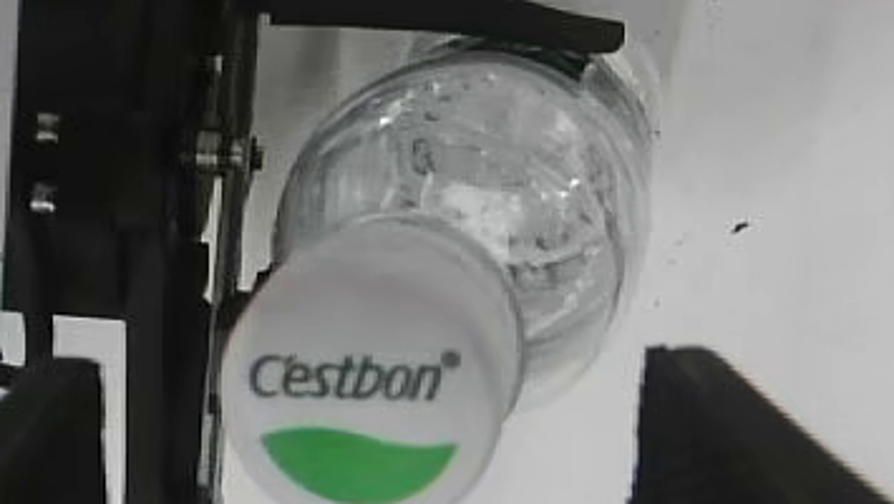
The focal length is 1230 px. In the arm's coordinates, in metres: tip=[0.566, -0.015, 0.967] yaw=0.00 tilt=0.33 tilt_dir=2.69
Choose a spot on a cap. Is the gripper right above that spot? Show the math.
Cap: at (358, 399)
Spot straight below the gripper: (385, 426)
Error right in the picture ≈ -0.002 m
Error up in the picture ≈ 0.002 m
Picture right, in the arm's axes = (cos(yaw), sin(yaw)) = (cos(0.00), sin(0.00)) = (1.000, 0.000)
Picture up, in the arm's axes = (-sin(yaw), cos(yaw)) = (0.000, 1.000)
Move = error right * picture right + error up * picture up = -0.002 * (1.000, 0.000) + 0.002 * (0.000, 1.000) = (-0.002, 0.002) m
New position = tip + move = (0.566, -0.015) + (-0.002, 0.002) = (0.564, -0.013) m
Distance to move = sqrt((-0.002)^2 + 0.002^2) = 0.003 m
Lined up (within 0.02 m)? 0.003 < 0.02, so yes
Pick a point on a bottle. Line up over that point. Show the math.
Bottle: at (507, 195)
Spot straight below the gripper: (385, 426)
Error right in the picture ≈ 0.002 m
Error up in the picture ≈ 0.006 m
Picture right, in the arm's axes = (cos(yaw), sin(yaw)) = (cos(0.00), sin(0.00)) = (1.000, 0.000)
Picture up, in the arm's axes = (-sin(yaw), cos(yaw)) = (0.000, 1.000)
Move = error right * picture right + error up * picture up = 0.002 * (1.000, 0.000) + 0.006 * (0.000, 1.000) = (0.002, 0.006) m
New position = tip + move = (0.566, -0.015) + (0.002, 0.006) = (0.568, -0.009) m
Distance to move = sqrt(0.002^2 + 0.006^2) = 0.006 m
Already lined up (within 0.02 m)? 0.006 < 0.02, so yes
